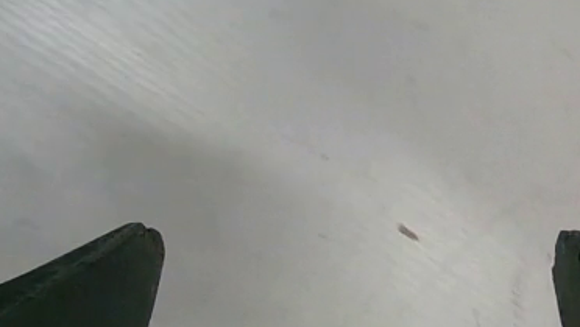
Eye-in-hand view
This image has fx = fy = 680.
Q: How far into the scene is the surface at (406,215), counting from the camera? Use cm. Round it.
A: 30 centimetres
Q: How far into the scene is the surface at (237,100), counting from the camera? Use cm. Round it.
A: 27 centimetres
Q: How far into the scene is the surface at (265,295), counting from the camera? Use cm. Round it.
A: 28 centimetres
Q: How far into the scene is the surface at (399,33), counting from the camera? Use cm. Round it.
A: 29 centimetres
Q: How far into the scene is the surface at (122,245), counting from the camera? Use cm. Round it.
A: 13 centimetres
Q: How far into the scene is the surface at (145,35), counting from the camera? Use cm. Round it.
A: 25 centimetres
